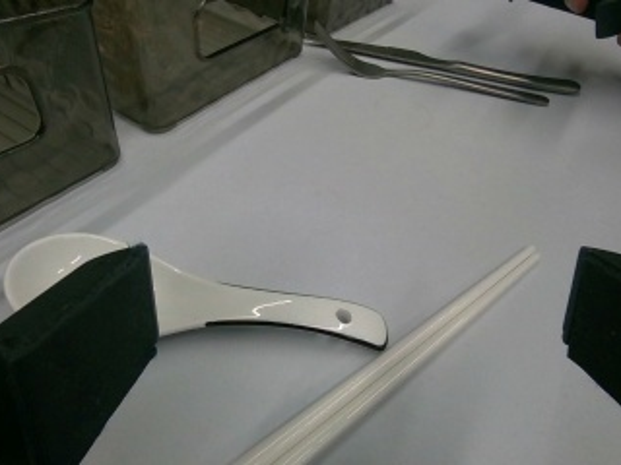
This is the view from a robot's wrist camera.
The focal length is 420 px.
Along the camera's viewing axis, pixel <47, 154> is 7.1 inches out.
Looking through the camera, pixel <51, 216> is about 7.5 inches away.
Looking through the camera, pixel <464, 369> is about 6.6 inches away.
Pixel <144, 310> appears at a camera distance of 3.1 inches.
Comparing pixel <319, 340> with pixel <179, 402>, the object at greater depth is pixel <319, 340>.
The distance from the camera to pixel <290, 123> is 10.4 inches.
